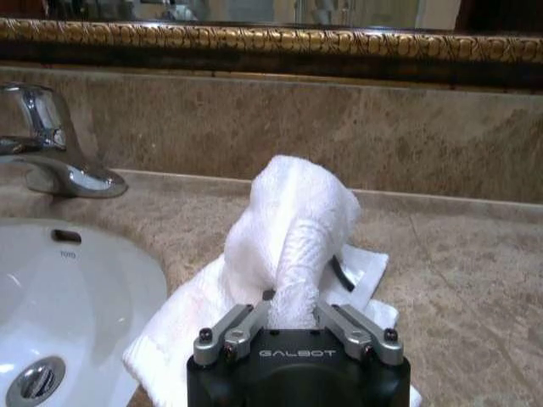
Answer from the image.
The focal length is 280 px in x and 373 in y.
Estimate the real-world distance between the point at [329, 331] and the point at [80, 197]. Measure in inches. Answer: 16.6 inches.
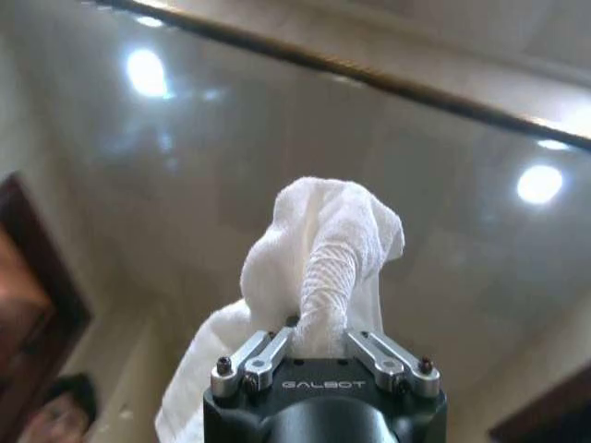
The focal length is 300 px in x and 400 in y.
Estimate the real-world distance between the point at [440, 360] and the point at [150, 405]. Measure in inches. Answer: 65.9 inches.
